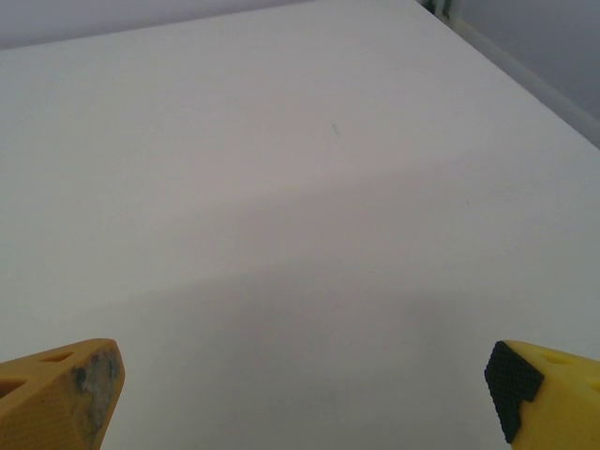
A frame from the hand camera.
What's the 3D distance the spot at pixel 478,384 to the spot at pixel 261,53, in cm? No need to be exact. Reply in plain English.
=> The spot at pixel 478,384 and the spot at pixel 261,53 sit about 32 cm from each other.
Is the spot at pixel 357,362 out past 30 cm from the camera? (yes/no)
=> no
Straight-line distance, the spot at pixel 475,199 to the spot at pixel 302,376, in cm? No need to be exact. Reply in plain English.
=> The vector from the spot at pixel 475,199 to the spot at pixel 302,376 has a length of 14 cm.
Which one is more distant from the lens: the spot at pixel 348,21 or the spot at pixel 199,236? Reply in plain English.
=> For the spot at pixel 348,21 versus the spot at pixel 199,236, the deeper object is the spot at pixel 348,21.
